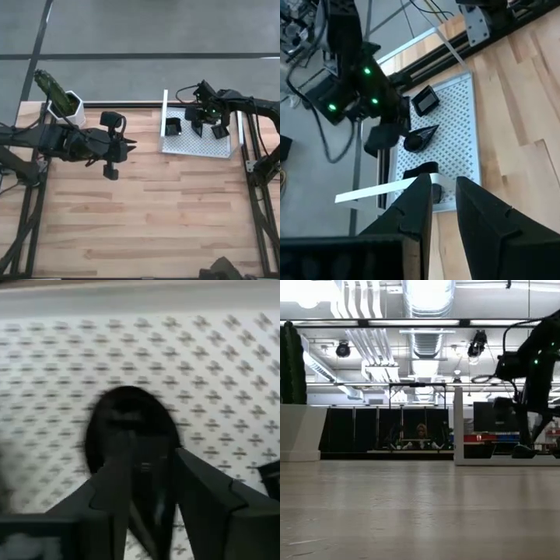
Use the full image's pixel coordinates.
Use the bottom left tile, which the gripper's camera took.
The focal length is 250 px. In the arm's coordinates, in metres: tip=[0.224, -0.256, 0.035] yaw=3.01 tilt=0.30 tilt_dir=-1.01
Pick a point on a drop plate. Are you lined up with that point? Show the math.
Drop plate: at (130, 424)
Going straight down, the gripper lands at: (162, 449)
Error right in the image: about -0.017 m
Error up in the image: about 0.012 m
Image right, in the arm's axes = (cos(yaw), sin(yaw)) = (cos(3.01), sin(3.01)) = (-0.991, 0.131)
Image up, in the arm's axes = (-sin(yaw), cos(yaw)) = (-0.131, -0.991)
Move = error right * image right + error up * image up = -0.017 * (-0.991, 0.131) + 0.012 * (-0.131, -0.991) = (0.015, -0.014) m
Goal = tip + move = (0.224, -0.256) + (0.015, -0.014) = (0.239, -0.270) m
Length of the move = sqrt(0.015^2 + (-0.014)^2) = 0.021 m
Lined up (within 0.02 m)? 0.021 >= 0.02, so no
